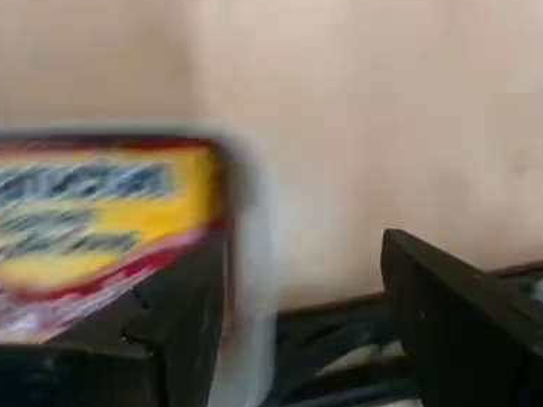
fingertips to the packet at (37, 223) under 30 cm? Yes.
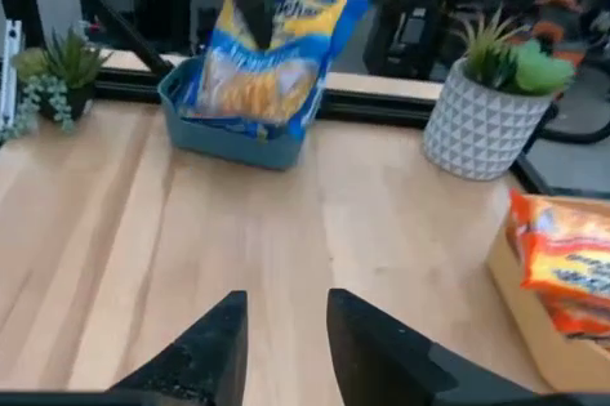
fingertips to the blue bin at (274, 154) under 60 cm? Yes.
